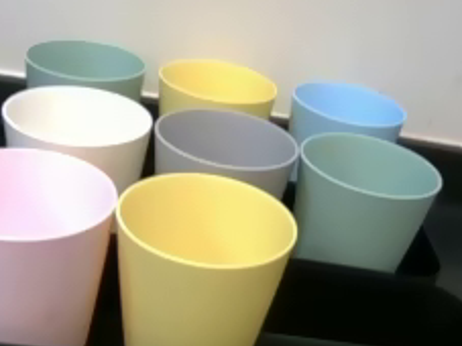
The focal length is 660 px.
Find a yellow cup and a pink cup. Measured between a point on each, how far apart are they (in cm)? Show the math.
Yellow cup: pixel (204, 228), depth ≈ 30.6 cm
Pink cup: pixel (19, 202), depth ≈ 29.4 cm
Offset in the image plane ≈ 8.3 cm
Depth offset = 30.6 − 29.4 = 1.2 cm
Straight-line distance = √(offset in the image plane² + depth offset²) = √(8.3² + 1.2²) = 8.4 cm
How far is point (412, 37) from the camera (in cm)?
46.5
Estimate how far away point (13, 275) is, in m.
0.247
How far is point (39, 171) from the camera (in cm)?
29.4
